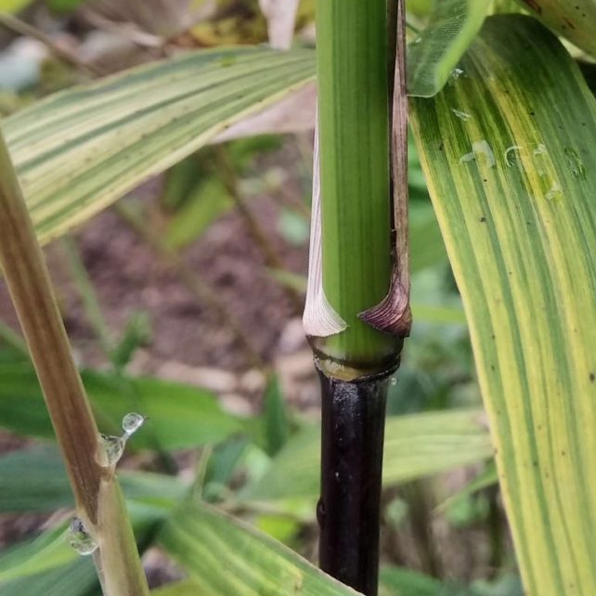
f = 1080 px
Distance between the dark vertical stalk located at [352, 478] and the surface at [329, 117] please
Report lengths in centimetres. Digits only.
5.5
I need to know if the dark vertical stalk located at [352, 478] is closer than 8 cm to the camera.
Nope
What depth would a depth sensor at the camera report for the surface at [485, 101]? Report lengths in centimetres. Digits only.
15.2
How far off is the surface at [340, 45] from whoever took this picture? Report lengths in centimetres. Digits only.
13.1
Which object lies further away from the lens, the surface at [535, 32] or the surface at [329, 117]?
surface at [535, 32]
Can you measure the surface at [340, 45] to the surface at [535, 32]? Report lengths in centimetres. Digits only.
4.5
